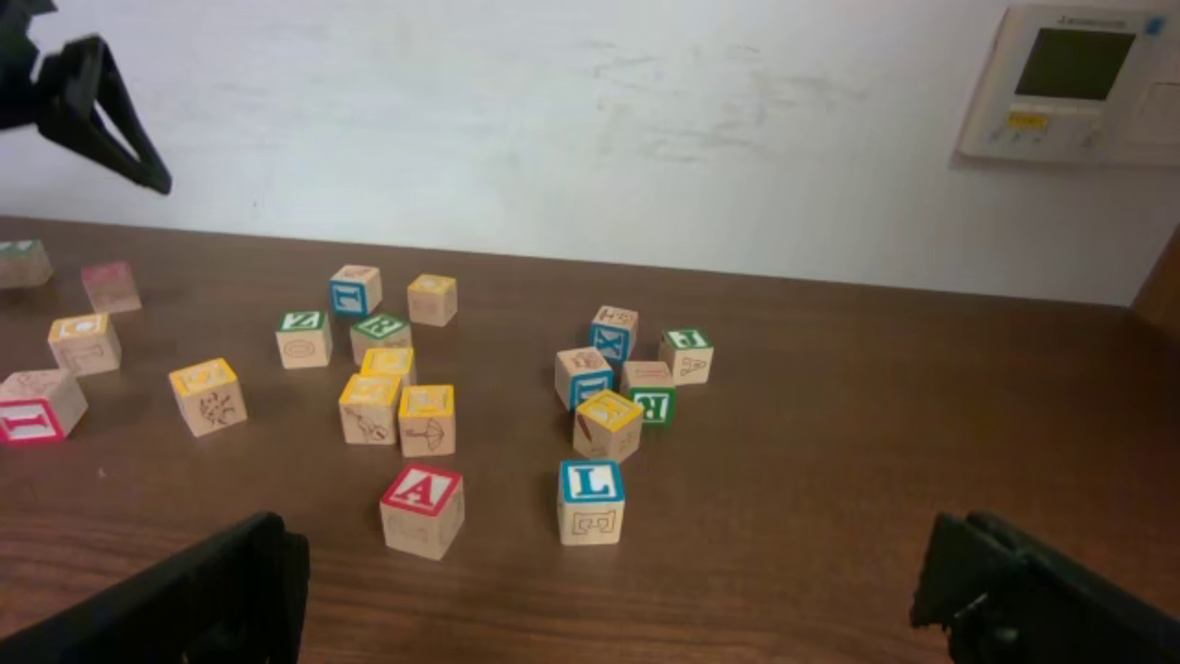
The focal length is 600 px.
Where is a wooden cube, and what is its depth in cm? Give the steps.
Pixel: (424, 497)
Endpoints: (411, 552), (432, 469)
Apparent size = √((432 - 411)² + (552 - 469)²) = 86 px
Physical size ≈ 4.0 cm
Distance from the camera = focal length · physical size / apparent size = 600 · 4.0 / 86 = 27.9 cm
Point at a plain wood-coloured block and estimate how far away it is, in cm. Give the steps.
Pixel: (83, 340)
Endpoints: (80, 318), (89, 374)
Apparent size = √((89 - 80)² + (374 - 318)²) = 57 px
Physical size ≈ 3.8 cm
Distance from the camera = focal length · physical size / apparent size = 600 · 3.8 / 57 = 40.0 cm
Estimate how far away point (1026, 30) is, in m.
0.523
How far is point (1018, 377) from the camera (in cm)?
49.5
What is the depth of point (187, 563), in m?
0.068
